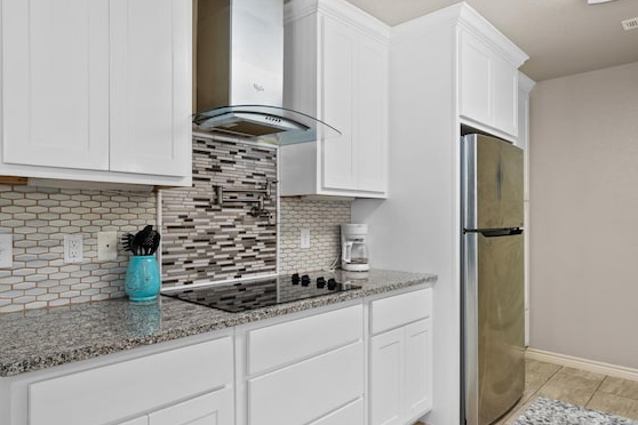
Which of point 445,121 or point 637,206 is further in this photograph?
point 637,206

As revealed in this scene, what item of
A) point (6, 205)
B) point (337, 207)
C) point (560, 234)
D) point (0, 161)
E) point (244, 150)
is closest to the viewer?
point (0, 161)

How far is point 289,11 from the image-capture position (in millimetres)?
2461

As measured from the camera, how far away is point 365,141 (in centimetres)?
265

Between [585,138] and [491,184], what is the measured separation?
1649mm

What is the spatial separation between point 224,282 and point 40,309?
0.86m

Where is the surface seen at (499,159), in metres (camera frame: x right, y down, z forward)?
(1.08, -0.32, 2.71)

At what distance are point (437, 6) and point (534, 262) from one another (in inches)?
97.3

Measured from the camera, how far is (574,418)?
2.50ft

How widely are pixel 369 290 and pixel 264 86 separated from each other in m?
1.09

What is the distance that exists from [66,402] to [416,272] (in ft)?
6.61

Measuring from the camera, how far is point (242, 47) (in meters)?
2.01

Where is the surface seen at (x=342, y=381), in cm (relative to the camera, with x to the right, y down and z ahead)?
(10, 76, 199)

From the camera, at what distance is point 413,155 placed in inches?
107

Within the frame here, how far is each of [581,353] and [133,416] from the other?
146 inches

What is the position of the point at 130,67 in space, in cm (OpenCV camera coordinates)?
(-67, -52, 156)

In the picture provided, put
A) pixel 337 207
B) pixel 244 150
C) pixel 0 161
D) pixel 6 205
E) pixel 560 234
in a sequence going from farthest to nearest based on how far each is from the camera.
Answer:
pixel 560 234, pixel 337 207, pixel 244 150, pixel 6 205, pixel 0 161

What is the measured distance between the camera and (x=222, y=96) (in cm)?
198

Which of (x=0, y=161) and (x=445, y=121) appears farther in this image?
(x=445, y=121)

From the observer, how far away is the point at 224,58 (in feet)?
6.54

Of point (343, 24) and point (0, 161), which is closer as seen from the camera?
point (0, 161)

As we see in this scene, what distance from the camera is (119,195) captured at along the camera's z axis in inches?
72.0

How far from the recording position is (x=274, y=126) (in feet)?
6.59
